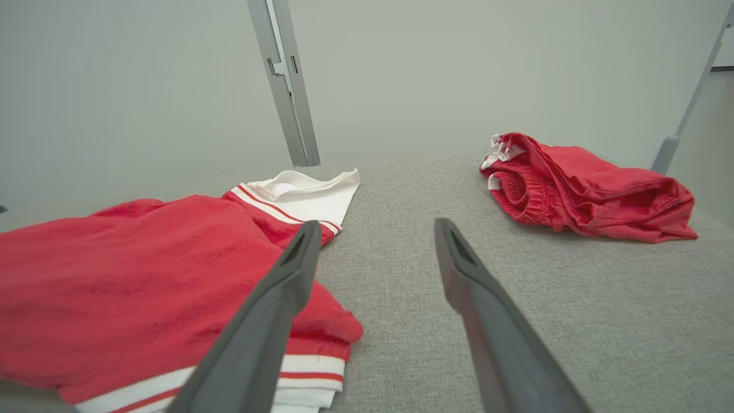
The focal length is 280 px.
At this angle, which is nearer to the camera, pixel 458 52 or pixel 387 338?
pixel 387 338

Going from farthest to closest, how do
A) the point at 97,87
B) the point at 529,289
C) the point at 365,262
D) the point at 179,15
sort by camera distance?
the point at 97,87
the point at 179,15
the point at 365,262
the point at 529,289

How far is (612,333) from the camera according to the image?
176mm

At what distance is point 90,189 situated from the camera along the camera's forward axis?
0.786 meters

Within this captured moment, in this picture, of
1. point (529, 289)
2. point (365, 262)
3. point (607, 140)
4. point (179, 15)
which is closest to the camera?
point (529, 289)

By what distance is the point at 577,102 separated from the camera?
0.668 metres

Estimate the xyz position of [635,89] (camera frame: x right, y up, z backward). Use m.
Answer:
(0.637, 0.274, -0.651)

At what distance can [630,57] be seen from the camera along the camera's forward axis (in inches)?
24.13

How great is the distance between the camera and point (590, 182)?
230 millimetres

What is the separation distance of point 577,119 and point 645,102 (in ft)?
0.544

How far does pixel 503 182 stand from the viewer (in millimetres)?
292

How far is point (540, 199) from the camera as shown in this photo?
0.801ft

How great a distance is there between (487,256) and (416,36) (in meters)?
0.537

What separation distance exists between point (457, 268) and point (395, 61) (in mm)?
636

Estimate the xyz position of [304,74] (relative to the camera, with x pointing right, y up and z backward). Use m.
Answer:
(-0.142, 0.294, -0.640)

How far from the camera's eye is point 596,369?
160 millimetres

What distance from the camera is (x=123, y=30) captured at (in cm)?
58.5

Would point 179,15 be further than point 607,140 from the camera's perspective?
No

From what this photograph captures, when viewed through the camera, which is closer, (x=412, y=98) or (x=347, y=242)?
(x=347, y=242)

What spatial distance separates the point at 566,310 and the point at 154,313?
0.263 m

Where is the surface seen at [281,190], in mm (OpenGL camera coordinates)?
(-98, 16, -325)

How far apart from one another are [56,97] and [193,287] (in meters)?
0.873

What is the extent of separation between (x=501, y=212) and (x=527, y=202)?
3.0cm
